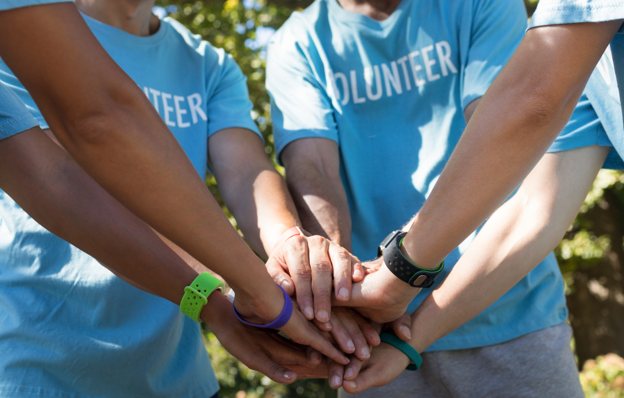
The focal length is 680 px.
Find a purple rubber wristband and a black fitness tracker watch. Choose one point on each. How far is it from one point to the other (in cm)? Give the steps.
Purple rubber wristband: pixel (278, 319), depth ~ 76.3 cm
Black fitness tracker watch: pixel (404, 263), depth ~ 78.5 cm
Gap in the image plane ~ 15.7 cm
Depth gap = 78.5 - 76.3 = 2.2 cm
Straight-line distance = sqrt(gap in the image plane**2 + depth gap**2) = sqrt(15.7**2 + 2.2**2) = 15.9 cm
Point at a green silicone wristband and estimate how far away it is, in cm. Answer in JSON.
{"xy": [199, 294], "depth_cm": 77.7}
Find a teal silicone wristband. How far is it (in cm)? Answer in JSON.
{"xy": [404, 350], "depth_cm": 84.8}
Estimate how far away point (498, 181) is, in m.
0.697
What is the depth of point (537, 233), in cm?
83.1
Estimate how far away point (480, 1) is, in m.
0.943
